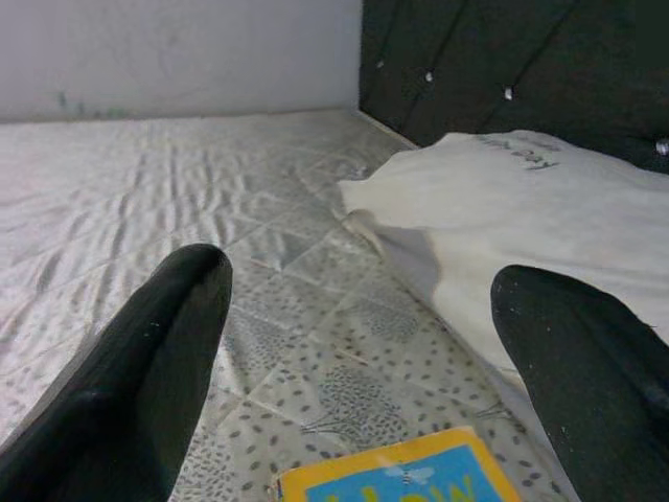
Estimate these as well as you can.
**Question:** In three-dimensional space, how far apart are the spot at pixel column 261, row 435 and the spot at pixel column 569, row 201 (mm)?
**Answer:** Around 341 millimeters.

**Question:** Say whether the spot at pixel column 580, row 427 is located less than 200 millimeters from the camera that shot this. Return a boolean.
**Answer:** True

**Question:** distance from camera to the spot at pixel column 178, row 348 (mm)?
**Answer:** Around 71 millimeters.

**Question:** how far away is the spot at pixel column 481, row 152 from the camera in this shot
Use mm.
**Answer:** Around 520 millimeters.

